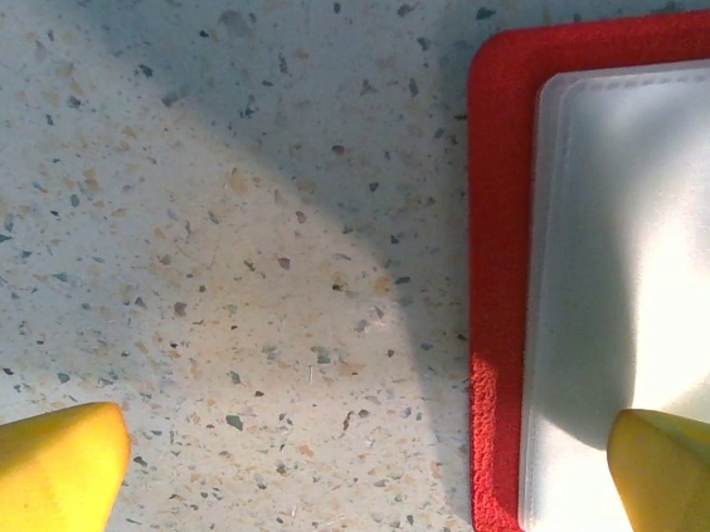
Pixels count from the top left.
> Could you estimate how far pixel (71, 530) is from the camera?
7.9 cm.
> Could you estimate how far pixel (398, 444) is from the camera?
10.6 cm.
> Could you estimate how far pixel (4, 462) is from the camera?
6.9 cm.
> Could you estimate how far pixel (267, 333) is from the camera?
9.8 cm.
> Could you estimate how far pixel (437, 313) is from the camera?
9.2 cm.
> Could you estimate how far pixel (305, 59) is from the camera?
7.7 cm.
